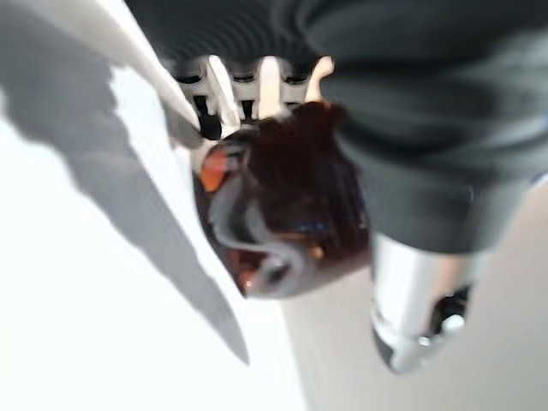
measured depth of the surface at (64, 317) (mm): 62
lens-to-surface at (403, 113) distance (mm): 51
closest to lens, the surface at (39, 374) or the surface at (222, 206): surface at (39, 374)
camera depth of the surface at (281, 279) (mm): 104
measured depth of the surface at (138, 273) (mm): 85
